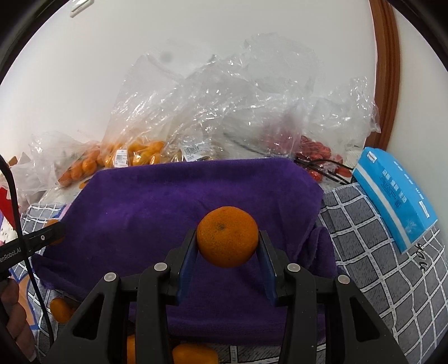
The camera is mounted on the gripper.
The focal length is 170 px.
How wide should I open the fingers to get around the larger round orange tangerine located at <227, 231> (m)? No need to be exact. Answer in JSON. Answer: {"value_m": 0.04}
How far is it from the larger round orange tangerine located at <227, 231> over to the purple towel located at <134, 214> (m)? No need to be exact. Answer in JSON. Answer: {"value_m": 0.17}
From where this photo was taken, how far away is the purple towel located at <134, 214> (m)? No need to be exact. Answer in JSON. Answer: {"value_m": 0.21}
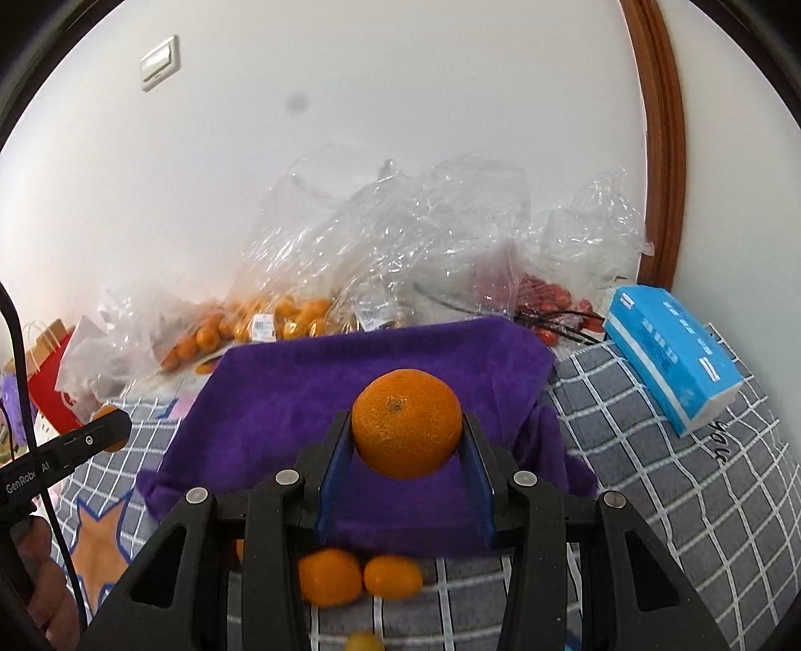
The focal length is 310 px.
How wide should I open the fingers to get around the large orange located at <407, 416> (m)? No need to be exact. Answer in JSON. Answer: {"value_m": 0.04}
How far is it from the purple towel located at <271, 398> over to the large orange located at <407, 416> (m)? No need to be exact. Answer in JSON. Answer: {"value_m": 0.25}
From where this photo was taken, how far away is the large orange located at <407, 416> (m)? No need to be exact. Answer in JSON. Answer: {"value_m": 0.10}
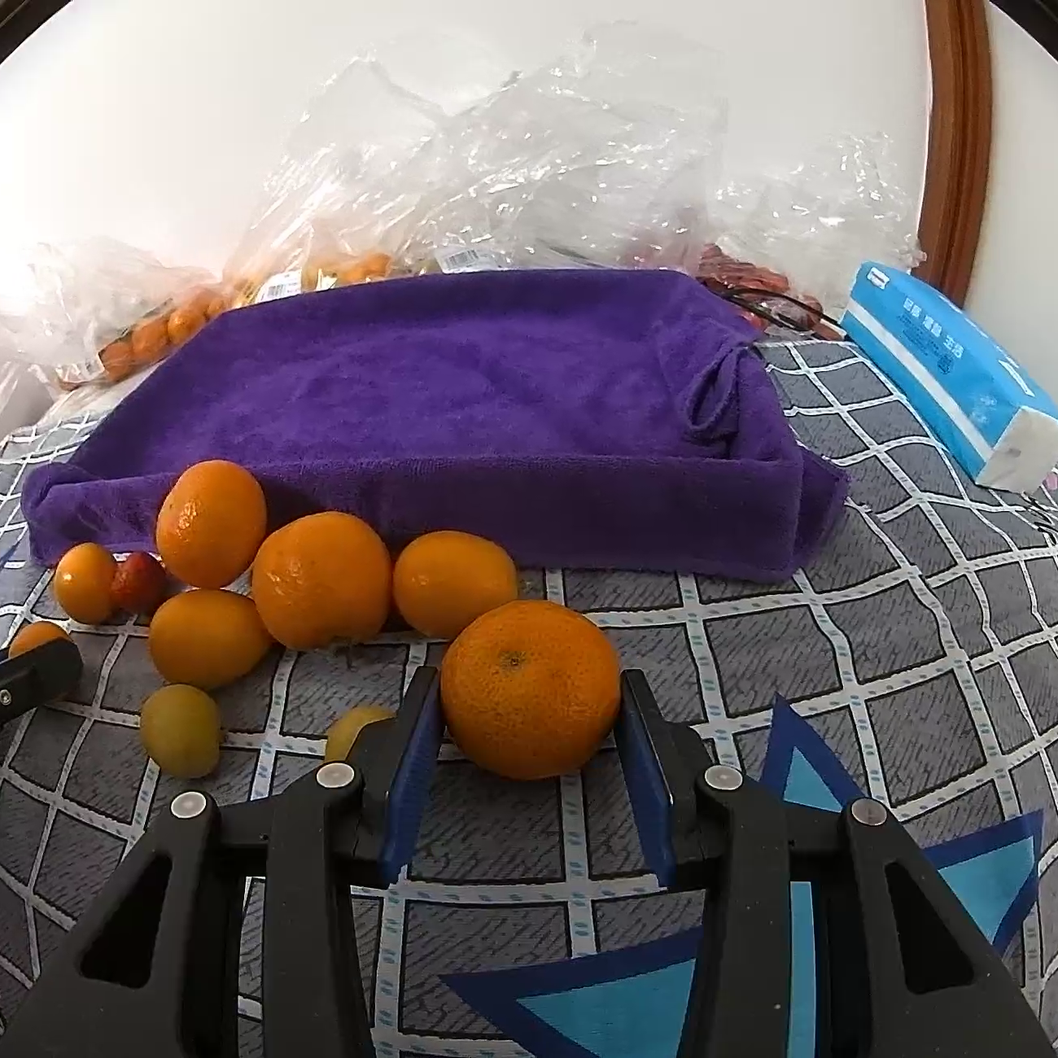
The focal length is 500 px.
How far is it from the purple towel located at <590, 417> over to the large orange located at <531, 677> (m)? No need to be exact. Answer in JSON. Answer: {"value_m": 0.15}
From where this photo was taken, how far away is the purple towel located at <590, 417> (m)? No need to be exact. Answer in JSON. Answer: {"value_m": 0.21}
